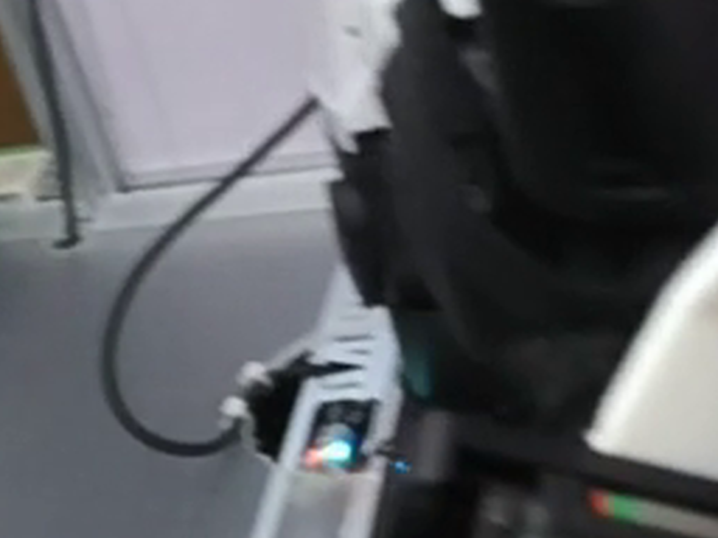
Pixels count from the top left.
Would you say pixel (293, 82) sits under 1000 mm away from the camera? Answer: yes
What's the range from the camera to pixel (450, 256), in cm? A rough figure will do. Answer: 28 cm
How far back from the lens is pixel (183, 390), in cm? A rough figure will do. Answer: 65 cm
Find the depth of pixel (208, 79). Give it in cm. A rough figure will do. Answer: 78 cm
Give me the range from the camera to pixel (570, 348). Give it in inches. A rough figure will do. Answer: 9 in
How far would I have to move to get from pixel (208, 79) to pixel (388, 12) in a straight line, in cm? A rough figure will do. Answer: 49 cm
